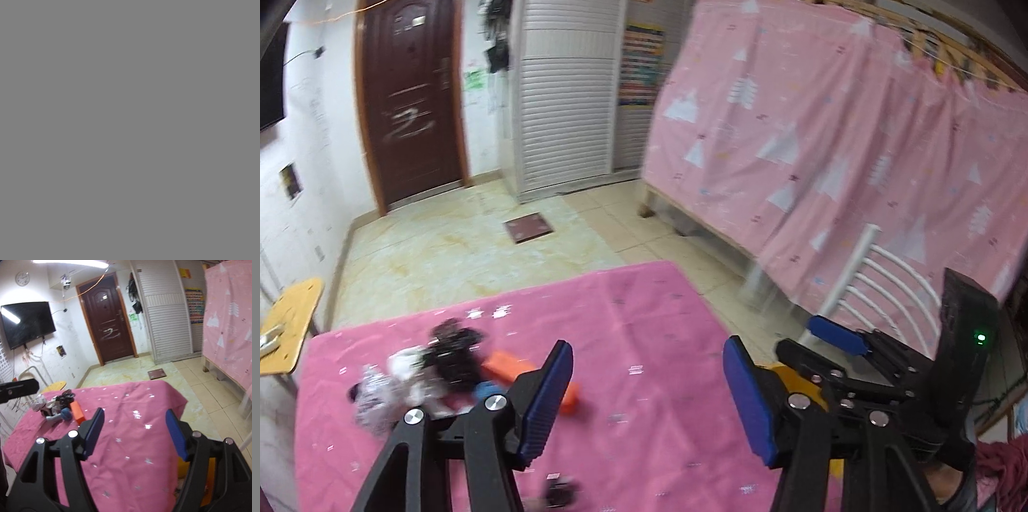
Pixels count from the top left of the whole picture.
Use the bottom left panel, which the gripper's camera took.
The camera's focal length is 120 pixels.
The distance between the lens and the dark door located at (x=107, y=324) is 2.32 m.
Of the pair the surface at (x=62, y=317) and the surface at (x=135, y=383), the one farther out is the surface at (x=62, y=317).
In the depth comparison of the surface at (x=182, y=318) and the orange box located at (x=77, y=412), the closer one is the orange box located at (x=77, y=412).
